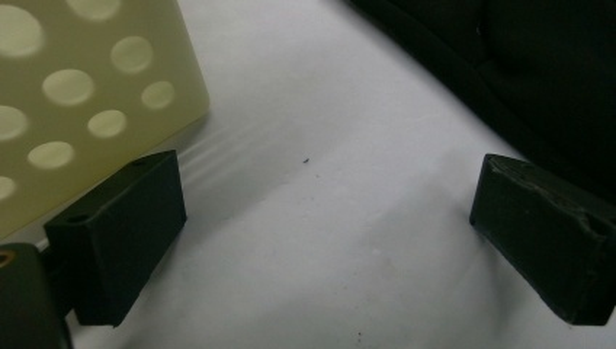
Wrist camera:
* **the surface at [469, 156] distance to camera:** 0.11 meters.
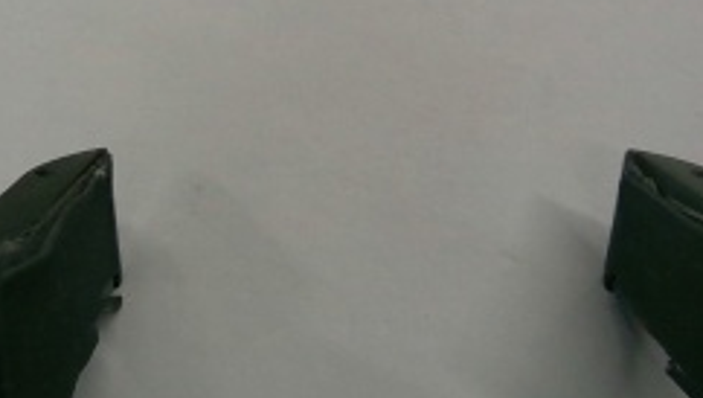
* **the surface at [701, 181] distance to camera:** 0.08 meters.
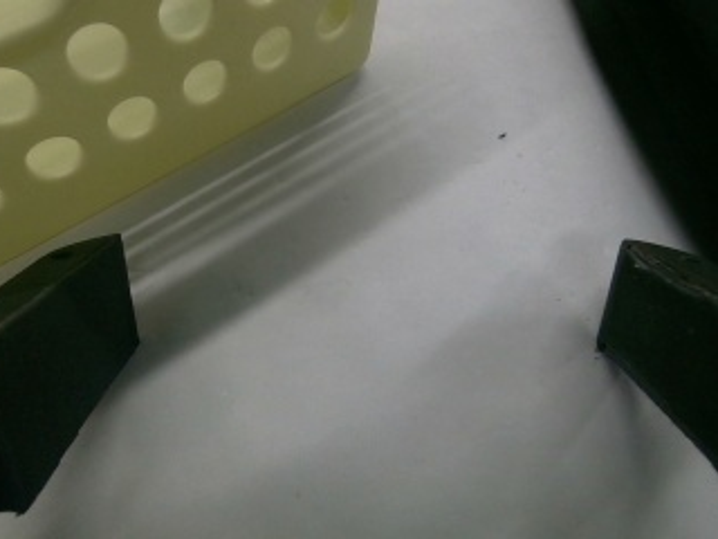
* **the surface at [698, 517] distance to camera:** 0.09 meters.
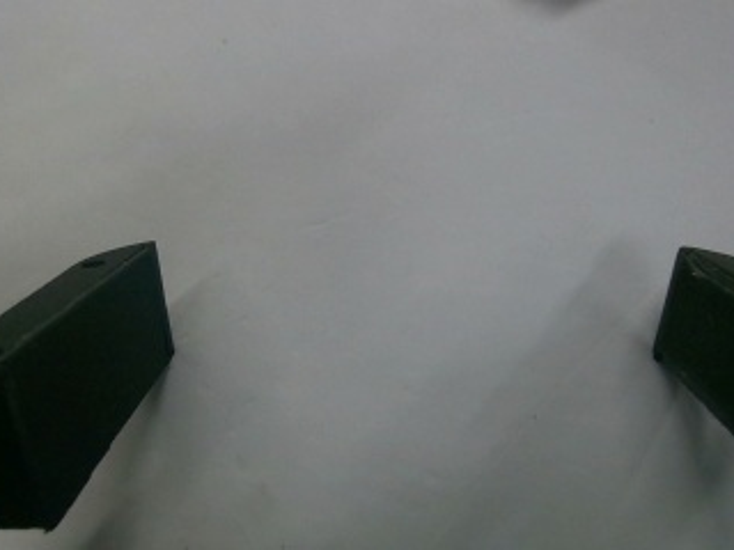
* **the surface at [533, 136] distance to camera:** 0.12 meters.
